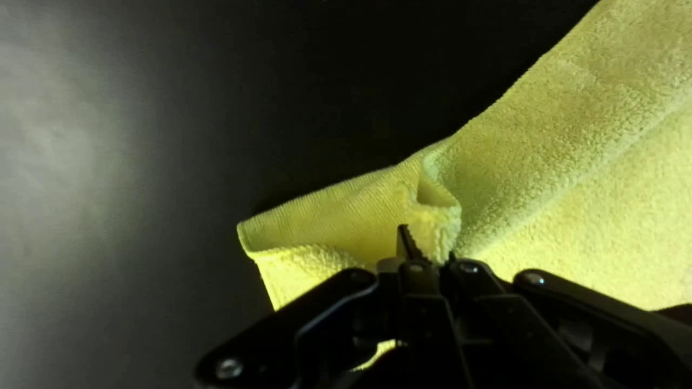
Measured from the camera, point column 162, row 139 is 9 inches away.
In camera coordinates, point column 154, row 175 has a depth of 9 inches.
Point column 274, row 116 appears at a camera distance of 9 inches.
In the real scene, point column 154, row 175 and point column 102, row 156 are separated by 1 inch, point to point.
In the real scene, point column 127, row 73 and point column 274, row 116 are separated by 3 inches, point to point.
